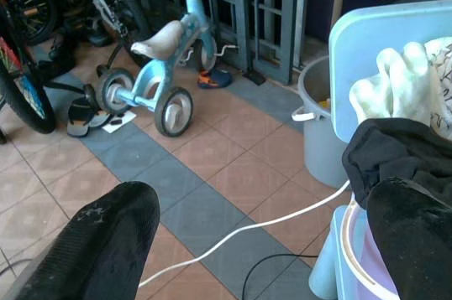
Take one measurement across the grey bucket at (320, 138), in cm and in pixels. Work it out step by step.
Actual size ≈ 35.4 cm
Opposite edges: (306, 67), (330, 185)
Size in pixels = √((330 − 306)² + (185 − 67)²) = 120 px
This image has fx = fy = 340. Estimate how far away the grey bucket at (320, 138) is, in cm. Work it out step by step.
Depth = focal length × actual size ÷ size in pixels = 340 × 35.4 ÷ 120 = 100.3 cm
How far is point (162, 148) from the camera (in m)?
1.174
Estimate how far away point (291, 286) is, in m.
0.869
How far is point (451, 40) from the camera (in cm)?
39.2
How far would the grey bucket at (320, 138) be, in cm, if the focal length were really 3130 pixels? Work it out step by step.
Depth = focal length × actual size ÷ size in pixels = 3130 × 35.4 ÷ 120 = 923.4 cm
